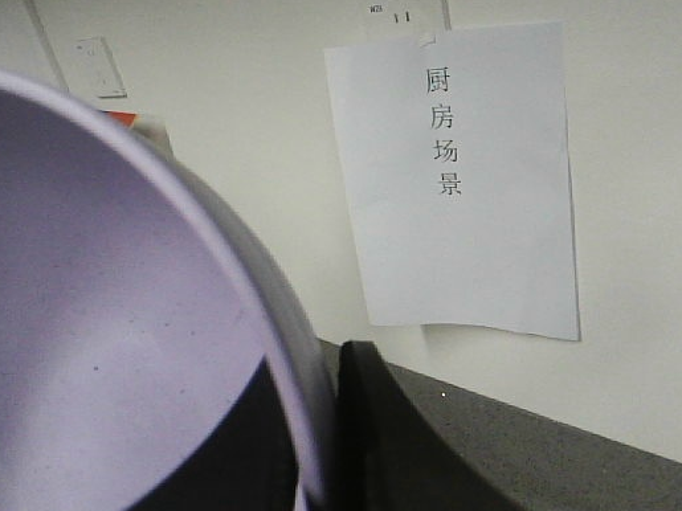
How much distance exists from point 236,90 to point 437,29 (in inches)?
12.30

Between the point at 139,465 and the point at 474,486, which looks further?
the point at 139,465

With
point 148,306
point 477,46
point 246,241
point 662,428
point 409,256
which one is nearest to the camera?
point 246,241

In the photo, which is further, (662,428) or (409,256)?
(409,256)

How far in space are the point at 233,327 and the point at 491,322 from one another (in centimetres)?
58.3

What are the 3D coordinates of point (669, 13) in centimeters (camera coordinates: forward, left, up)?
(46.1, -22.9, 16.9)

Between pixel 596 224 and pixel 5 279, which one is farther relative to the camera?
pixel 596 224

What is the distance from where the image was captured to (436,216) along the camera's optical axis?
68.2 centimetres

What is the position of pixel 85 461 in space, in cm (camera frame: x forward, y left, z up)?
(16.6, 6.4, -5.1)

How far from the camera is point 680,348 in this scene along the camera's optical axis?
0.581 metres

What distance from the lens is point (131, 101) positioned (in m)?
0.966

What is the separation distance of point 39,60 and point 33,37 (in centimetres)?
3.6

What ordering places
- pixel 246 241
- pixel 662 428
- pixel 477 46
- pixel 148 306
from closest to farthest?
pixel 246 241, pixel 148 306, pixel 477 46, pixel 662 428

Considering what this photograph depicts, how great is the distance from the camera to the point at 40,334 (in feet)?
0.552

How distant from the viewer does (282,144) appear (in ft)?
2.617

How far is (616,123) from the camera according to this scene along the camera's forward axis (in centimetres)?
52.2

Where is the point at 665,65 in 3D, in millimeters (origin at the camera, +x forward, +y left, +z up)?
(478, -234, 138)

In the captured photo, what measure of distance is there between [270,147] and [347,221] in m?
0.137

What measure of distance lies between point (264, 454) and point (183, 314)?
8.1cm

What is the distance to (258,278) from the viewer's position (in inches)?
3.67

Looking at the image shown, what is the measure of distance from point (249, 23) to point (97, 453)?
0.656 meters

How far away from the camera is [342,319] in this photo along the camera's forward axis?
876mm

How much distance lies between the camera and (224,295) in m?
0.145
